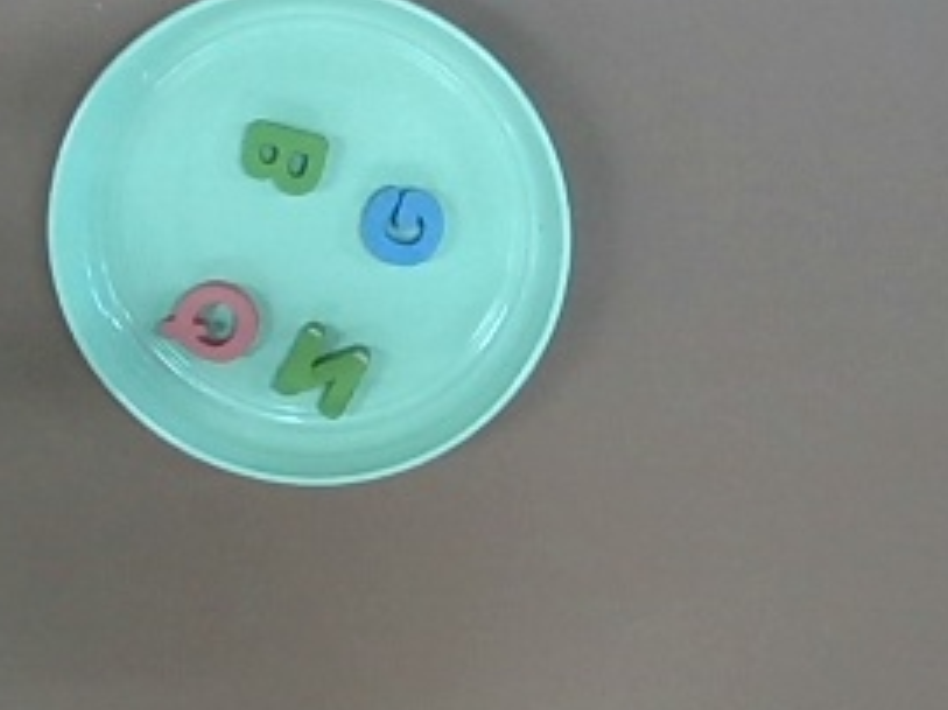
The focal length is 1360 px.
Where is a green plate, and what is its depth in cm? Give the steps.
Position in the image: (306, 225)
Opposite edges: (50, 234), (568, 234)
Apparent size = 568 - 50 = 518 px
True size ~ 19.6 cm
Depth = focal length * true size / apparent size = 1360 * 19.6 / 518 = 51.5 cm
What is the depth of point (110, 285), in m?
0.528
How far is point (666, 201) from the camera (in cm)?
53.8
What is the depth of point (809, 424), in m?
0.568
